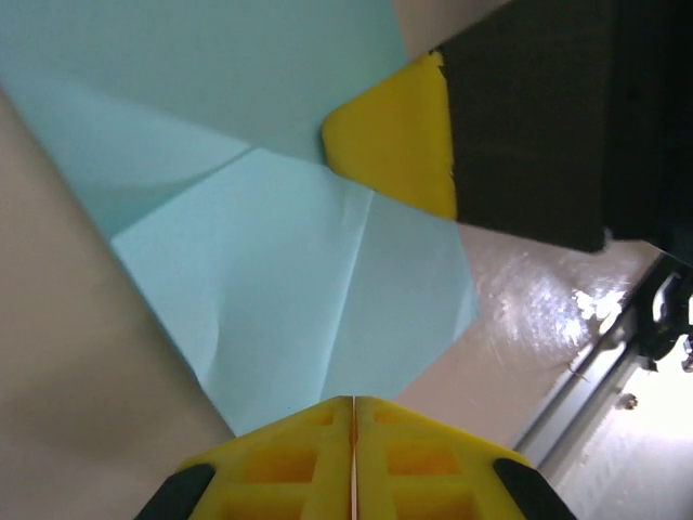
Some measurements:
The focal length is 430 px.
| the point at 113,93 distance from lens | 86 millimeters |
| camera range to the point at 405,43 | 126 millimeters |
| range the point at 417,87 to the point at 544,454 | 221 millimeters |
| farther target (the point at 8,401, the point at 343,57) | the point at 343,57 |
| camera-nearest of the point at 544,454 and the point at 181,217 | the point at 181,217 |
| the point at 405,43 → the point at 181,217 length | 83 millimeters |
